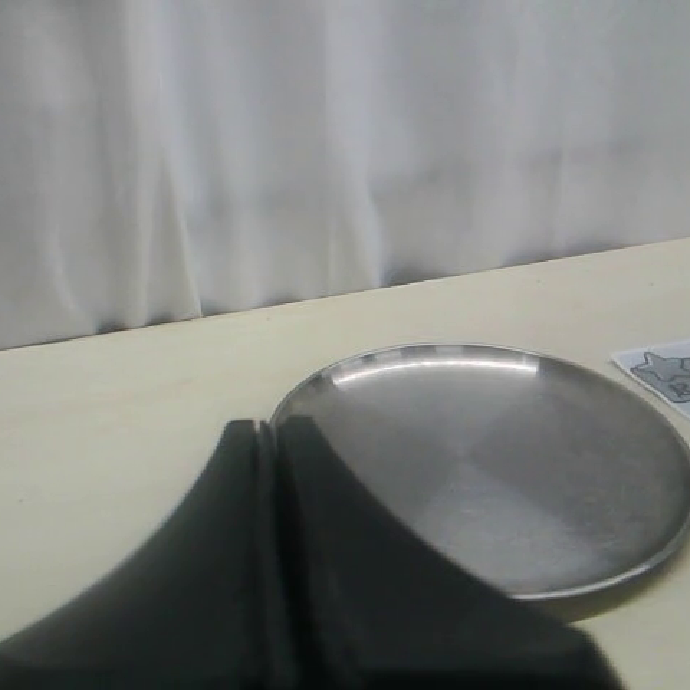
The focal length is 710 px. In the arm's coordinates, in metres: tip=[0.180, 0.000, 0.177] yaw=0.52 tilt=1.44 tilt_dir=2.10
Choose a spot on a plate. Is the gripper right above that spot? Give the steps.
Plate: pixel (660, 480)
Going straight down, the gripper lands: below the image
Offset right in the image: about 0.213 m
Offset up in the image: about 0.225 m
Image right, in the arm's axes = (cos(yaw), sin(yaw)) = (cos(0.52), sin(0.52)) = (0.868, 0.497)
Image up, in the arm's axes = (-sin(yaw), cos(yaw)) = (-0.497, 0.868)
Move = offset right * image right + offset up * image up = 0.213 * (0.868, 0.497) + 0.225 * (-0.497, 0.868) = (0.073, 0.301) m
Target = tip + move = (0.180, 0.000) + (0.073, 0.301) = (0.253, 0.301) m
Length of the move = sqrt(0.073^2 + 0.301^2) = 0.310 m
Lined up (within 0.02 m)? 0.310 >= 0.02, so no
